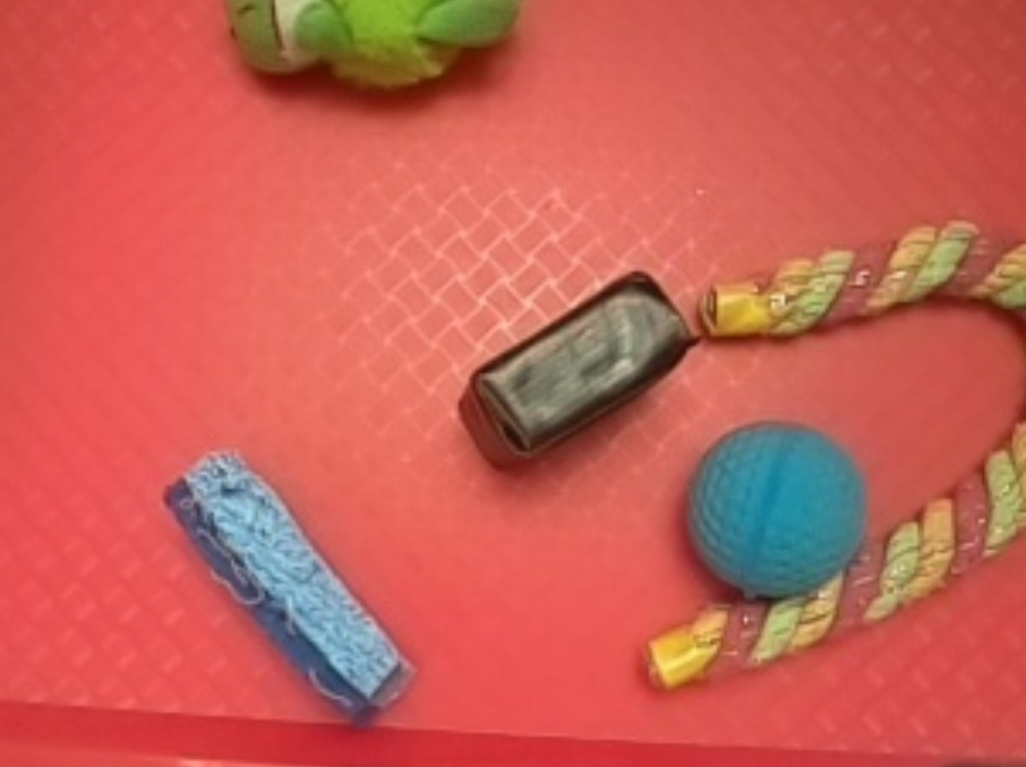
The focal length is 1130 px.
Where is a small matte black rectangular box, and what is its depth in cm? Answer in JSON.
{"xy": [579, 371], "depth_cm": 24.5}
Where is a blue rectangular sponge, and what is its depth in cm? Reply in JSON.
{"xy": [290, 582], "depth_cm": 26.0}
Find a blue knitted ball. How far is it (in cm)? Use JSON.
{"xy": [776, 510], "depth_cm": 24.8}
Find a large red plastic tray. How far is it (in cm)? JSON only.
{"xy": [1, 89], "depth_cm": 30.1}
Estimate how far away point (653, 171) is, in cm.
29.1
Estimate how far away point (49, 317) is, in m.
0.29
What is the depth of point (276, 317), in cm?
29.1
